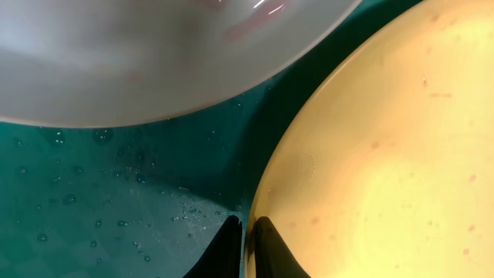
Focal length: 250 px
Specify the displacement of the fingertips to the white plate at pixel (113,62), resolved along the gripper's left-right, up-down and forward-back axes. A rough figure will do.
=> Left 4 centimeters, then up 6 centimeters, then forward 1 centimeter
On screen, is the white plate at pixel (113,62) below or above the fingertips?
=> Above
